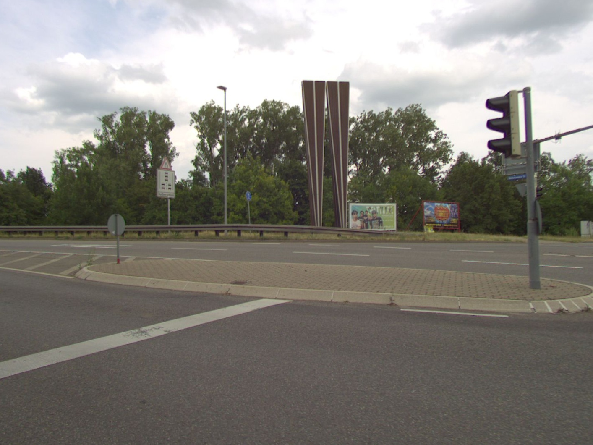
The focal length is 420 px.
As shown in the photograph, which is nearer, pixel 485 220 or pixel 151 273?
pixel 151 273

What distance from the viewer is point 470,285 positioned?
764cm

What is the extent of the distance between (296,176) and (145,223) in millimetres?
28094

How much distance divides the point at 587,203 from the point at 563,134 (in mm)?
57942

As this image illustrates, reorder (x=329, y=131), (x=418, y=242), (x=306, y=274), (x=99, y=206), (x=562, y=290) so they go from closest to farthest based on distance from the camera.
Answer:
(x=562, y=290) < (x=306, y=274) < (x=418, y=242) < (x=329, y=131) < (x=99, y=206)

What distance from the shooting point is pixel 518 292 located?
7.08 metres

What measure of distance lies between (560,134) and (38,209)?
7146cm

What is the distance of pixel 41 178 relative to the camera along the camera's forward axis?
72.8 meters

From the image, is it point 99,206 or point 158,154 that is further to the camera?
point 158,154

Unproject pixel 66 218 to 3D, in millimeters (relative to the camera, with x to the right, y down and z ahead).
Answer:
(-33997, -656, 60306)

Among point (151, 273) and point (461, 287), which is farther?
point (151, 273)

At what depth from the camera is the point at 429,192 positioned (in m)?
67.7

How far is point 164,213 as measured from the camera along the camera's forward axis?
6390 centimetres

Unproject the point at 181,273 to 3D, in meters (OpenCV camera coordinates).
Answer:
(-2.59, 1.12, 9.35)

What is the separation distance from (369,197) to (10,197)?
55552 millimetres

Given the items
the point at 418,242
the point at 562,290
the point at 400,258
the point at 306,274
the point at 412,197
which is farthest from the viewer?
the point at 412,197

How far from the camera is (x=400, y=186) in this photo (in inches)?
2662

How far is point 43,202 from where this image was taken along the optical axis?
233ft

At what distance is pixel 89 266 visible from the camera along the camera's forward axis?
11.2m

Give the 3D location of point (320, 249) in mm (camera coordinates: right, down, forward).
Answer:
(960, 1044, 17102)

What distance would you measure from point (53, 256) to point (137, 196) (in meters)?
58.2

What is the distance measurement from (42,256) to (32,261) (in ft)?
5.97

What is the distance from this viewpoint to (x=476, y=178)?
228 ft
